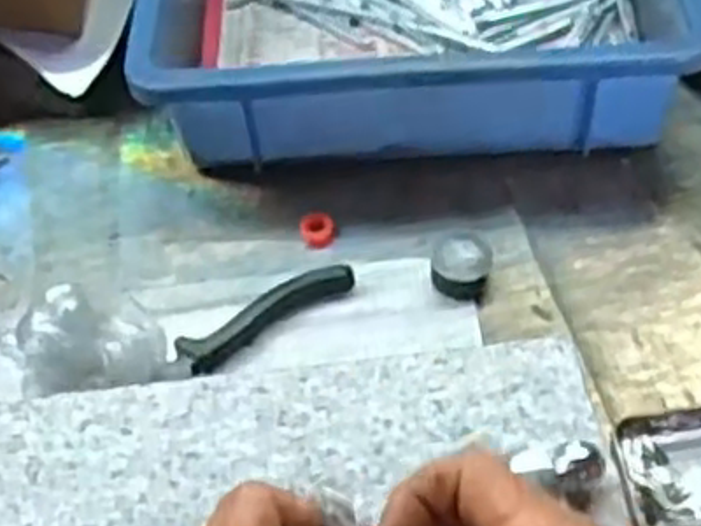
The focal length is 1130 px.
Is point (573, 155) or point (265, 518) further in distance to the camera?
point (573, 155)

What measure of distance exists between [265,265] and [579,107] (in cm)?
18.1

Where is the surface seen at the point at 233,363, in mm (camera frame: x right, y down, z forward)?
(-56, 49, 541)

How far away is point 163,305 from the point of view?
0.563m

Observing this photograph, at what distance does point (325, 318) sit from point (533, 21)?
0.248 metres

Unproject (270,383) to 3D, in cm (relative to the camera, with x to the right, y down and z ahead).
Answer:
(-3.2, 4.8, 44.4)

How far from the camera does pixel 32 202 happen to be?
62.7cm

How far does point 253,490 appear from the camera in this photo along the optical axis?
32.5 cm

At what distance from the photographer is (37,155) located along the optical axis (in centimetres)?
65.6

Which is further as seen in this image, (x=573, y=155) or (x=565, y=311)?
(x=573, y=155)

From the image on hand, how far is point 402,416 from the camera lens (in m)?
0.430

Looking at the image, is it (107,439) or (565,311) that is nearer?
(107,439)

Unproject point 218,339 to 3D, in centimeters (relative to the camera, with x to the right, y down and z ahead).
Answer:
(-6.5, 3.7, 54.8)

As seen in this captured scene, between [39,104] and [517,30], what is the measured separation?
0.944ft

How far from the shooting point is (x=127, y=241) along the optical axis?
1.991ft

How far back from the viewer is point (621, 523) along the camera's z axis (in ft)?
1.292

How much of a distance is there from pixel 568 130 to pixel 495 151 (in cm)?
4.3

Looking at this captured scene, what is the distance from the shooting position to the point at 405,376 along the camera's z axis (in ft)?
1.449

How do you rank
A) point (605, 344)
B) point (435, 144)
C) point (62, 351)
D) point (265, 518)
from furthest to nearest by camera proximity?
point (435, 144) → point (605, 344) → point (62, 351) → point (265, 518)

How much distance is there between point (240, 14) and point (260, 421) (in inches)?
14.26

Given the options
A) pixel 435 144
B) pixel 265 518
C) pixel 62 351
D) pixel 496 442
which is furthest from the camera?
pixel 435 144

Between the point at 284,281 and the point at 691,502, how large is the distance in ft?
0.728

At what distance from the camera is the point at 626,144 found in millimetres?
618
